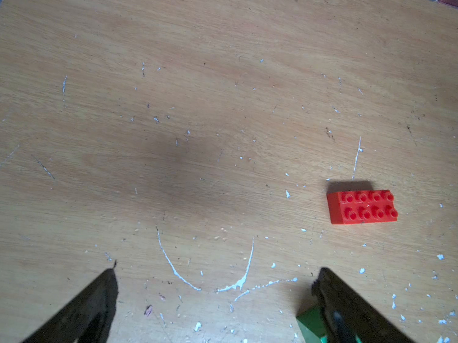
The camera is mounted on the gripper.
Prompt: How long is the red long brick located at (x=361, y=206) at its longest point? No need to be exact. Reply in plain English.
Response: Best guess, 0.07m.

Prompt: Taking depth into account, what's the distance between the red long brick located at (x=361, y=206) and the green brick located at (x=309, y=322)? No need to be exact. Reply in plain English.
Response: They're about 0.12m apart.

